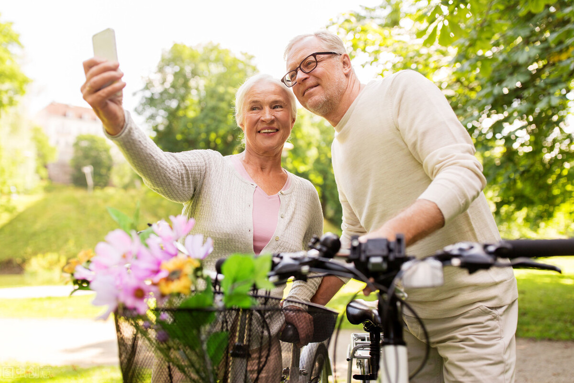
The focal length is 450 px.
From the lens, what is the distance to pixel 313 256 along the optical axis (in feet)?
3.93

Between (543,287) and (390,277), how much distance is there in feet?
52.5

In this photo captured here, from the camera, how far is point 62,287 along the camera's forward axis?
17.0 metres

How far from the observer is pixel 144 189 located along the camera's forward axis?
86.2 feet

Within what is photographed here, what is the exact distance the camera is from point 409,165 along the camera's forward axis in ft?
6.42

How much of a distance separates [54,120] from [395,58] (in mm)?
73514

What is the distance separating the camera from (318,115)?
7.91ft

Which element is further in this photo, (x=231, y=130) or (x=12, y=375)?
(x=231, y=130)

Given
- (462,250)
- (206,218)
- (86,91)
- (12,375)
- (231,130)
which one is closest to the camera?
(462,250)

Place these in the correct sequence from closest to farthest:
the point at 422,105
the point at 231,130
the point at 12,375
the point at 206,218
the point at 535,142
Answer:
the point at 422,105
the point at 206,218
the point at 12,375
the point at 535,142
the point at 231,130

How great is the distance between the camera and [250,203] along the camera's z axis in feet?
7.56

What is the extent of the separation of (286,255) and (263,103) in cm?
147

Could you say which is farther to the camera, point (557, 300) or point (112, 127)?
point (557, 300)

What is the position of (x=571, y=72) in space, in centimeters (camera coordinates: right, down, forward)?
(361, -151, 571)

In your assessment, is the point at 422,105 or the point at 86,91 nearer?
the point at 86,91

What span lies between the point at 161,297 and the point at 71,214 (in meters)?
25.9

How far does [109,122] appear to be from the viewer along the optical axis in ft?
5.17

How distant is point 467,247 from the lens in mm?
1132

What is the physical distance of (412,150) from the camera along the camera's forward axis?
1875 millimetres

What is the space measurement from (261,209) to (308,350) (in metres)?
0.73

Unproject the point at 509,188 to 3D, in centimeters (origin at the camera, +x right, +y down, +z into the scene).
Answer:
(374, -4, 758)

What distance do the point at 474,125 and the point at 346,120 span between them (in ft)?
16.7

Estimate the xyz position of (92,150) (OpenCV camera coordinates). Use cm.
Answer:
(-2276, -479, 5272)
